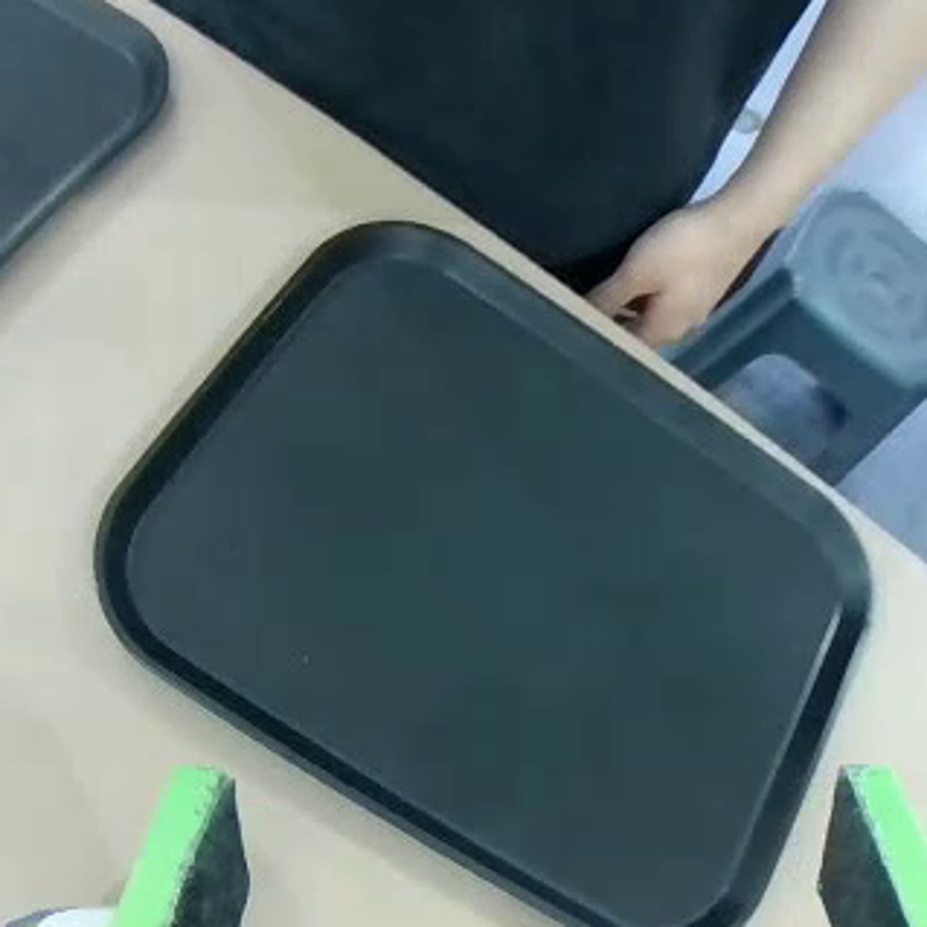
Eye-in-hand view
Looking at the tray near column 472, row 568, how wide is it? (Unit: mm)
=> 345 mm
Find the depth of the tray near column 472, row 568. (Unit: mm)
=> 485 mm
